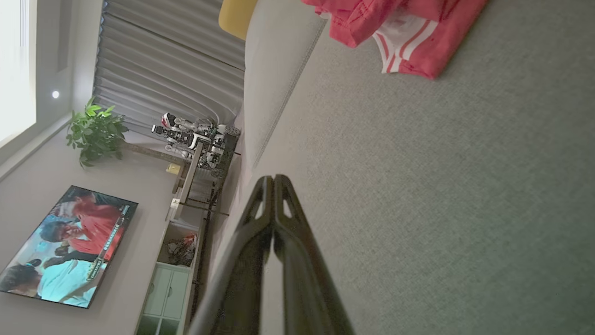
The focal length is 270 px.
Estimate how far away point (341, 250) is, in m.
0.23
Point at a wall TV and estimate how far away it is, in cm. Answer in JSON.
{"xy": [64, 247], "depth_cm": 245.9}
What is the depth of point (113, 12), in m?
3.48
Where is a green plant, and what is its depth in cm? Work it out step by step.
Pixel: (94, 139)
Edge pixels: (76, 112), (117, 158)
Size in the image = sqrt((117 - 76)^2 + (158 - 112)^2) = 62 px
Real size: about 77.9 cm
Depth = focal length * real size / size in the image = 270 * 77.9 / 62 = 339.2 cm
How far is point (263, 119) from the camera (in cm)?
77.0
